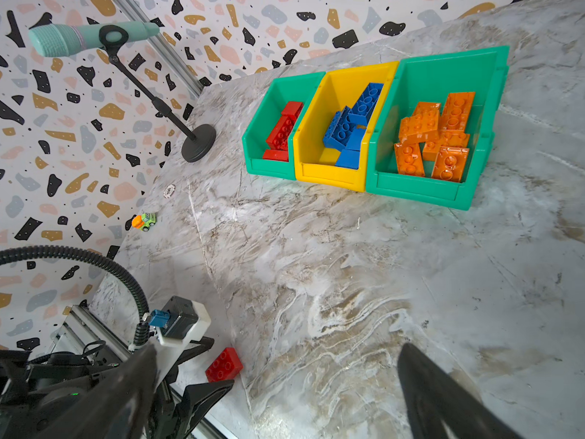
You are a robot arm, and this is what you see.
Prompt: Between the spot at [289, 258] and the spot at [91, 199], which is at greater depth?
(A) the spot at [91, 199]
(B) the spot at [289, 258]
Response: A

Prompt: The spot at [453, 112] is less than 70 cm from camera, true?
(A) No
(B) Yes
Response: B

Prompt: From the spot at [176, 131], how far is the spot at [413, 329]?
(A) 43 cm
(B) 85 cm
Response: B

Prompt: What's the length of the vector from the spot at [259, 178] to the spot at [91, 199]?
(A) 86 cm
(B) 149 cm
(C) 259 cm
(D) 50 cm
Response: D

Prompt: Which one is closer up, the spot at [413, 329] or the spot at [259, 178]?
(A) the spot at [413, 329]
(B) the spot at [259, 178]
Response: A

Prompt: Could you estimate how far the spot at [176, 131] is from the camera?
(A) 82 cm
(B) 121 cm
Response: A

Prompt: How far does the camera sit from the spot at [413, 218]?
(A) 18 cm
(B) 9 cm
(C) 34 cm
Response: C

